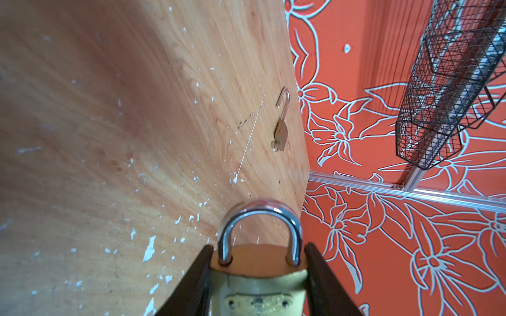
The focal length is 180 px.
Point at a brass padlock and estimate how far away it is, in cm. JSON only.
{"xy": [278, 144], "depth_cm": 41.3}
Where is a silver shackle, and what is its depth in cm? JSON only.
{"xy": [267, 206], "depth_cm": 7.6}
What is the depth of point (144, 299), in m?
0.162
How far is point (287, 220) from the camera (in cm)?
7.8
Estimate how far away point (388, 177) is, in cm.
74.6
